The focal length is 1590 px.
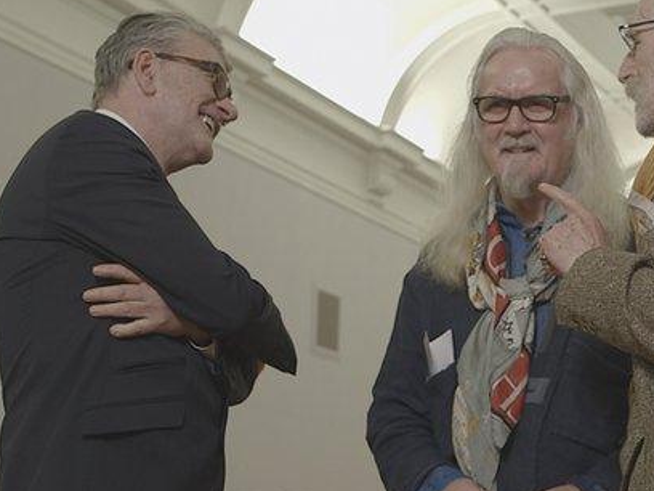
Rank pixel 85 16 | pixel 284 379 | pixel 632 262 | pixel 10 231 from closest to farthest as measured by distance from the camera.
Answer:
pixel 632 262 → pixel 10 231 → pixel 85 16 → pixel 284 379

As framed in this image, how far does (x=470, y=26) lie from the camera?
644 inches

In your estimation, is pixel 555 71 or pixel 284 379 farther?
pixel 284 379

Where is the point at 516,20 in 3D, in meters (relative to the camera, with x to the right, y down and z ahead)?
(1.94, -2.30, 16.15)

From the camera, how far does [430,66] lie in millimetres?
16768

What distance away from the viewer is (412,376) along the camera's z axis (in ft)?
11.7

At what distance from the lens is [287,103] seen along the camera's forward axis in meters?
14.8

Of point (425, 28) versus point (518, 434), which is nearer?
point (518, 434)

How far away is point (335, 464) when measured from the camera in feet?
50.6

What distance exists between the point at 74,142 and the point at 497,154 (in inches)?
36.9

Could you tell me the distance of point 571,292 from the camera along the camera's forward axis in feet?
9.09

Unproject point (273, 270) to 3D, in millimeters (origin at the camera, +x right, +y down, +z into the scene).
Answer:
(-492, 231, 14770)

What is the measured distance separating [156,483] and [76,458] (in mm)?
156

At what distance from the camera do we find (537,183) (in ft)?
11.6

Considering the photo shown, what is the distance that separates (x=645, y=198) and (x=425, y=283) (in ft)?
2.93

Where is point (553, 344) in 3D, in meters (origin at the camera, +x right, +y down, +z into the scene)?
(0.48, 0.21, 3.33)

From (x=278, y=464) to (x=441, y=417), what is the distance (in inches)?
435

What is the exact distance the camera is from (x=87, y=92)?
1244 centimetres

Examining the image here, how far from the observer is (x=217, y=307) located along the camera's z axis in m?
3.19

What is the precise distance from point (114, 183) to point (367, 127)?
12764 mm

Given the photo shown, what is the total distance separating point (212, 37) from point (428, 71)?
13.5 meters

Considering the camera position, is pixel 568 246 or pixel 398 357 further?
pixel 398 357

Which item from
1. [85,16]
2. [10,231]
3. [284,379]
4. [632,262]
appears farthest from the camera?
[284,379]
